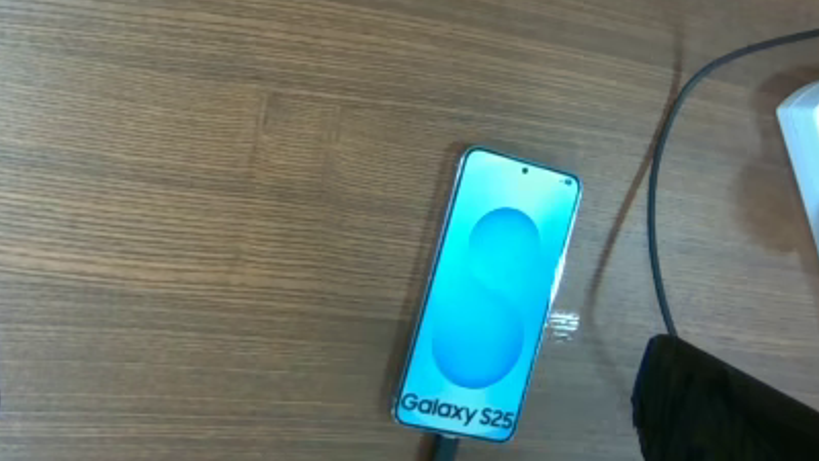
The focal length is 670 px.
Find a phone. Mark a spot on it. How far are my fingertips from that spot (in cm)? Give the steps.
Where the fingertips would meet: pixel (316, 370), depth ≈ 9.5 cm
Phone: pixel (510, 218), depth ≈ 34.1 cm
Forward = object depth − fingertip depth = 34.1 − 9.5 = 24.6 cm
Right of the fingertips ≈ 9.8 cm
Down from the fingertips ≈ 0.9 cm
Straight-line distance = √(forward² + right² + down²) = √(24.6² + 9.8² + 0.9²) = 26.5 cm
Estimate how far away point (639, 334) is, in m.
0.374
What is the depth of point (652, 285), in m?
0.375
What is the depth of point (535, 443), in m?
0.361
